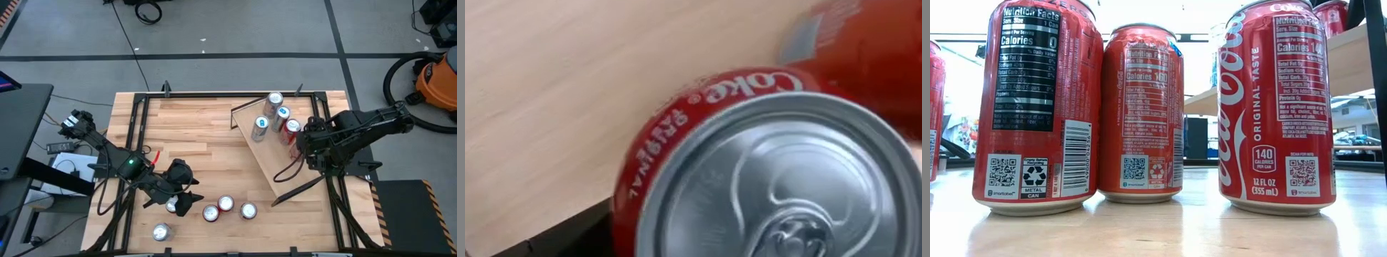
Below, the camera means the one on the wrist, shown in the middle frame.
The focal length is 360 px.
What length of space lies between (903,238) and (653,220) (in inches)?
1.95

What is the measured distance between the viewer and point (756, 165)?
6.7 cm

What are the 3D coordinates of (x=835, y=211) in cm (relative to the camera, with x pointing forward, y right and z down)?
(6.6, 2.7, 1.6)

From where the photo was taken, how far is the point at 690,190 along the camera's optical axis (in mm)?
68

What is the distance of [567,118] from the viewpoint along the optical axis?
0.567 ft

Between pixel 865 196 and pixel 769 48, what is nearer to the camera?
pixel 865 196

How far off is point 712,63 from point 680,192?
0.118 metres

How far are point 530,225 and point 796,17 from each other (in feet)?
0.547

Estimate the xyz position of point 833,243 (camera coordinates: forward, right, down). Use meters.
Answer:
(0.066, 0.027, 0.022)

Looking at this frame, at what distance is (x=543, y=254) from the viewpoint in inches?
2.72

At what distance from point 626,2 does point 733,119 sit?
0.410 ft

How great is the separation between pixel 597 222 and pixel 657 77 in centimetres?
10.2

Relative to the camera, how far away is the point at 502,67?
0.168 m

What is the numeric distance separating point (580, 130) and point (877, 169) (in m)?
0.139

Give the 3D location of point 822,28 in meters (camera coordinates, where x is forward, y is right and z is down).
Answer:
(0.130, 0.047, -0.036)

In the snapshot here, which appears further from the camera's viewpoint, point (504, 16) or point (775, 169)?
point (504, 16)

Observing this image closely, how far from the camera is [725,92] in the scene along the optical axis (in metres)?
0.072

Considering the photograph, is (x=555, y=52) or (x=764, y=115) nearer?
(x=764, y=115)

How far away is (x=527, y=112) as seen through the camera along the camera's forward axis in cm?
17.1

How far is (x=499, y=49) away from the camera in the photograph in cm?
16.7

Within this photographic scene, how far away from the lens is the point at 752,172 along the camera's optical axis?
0.219ft
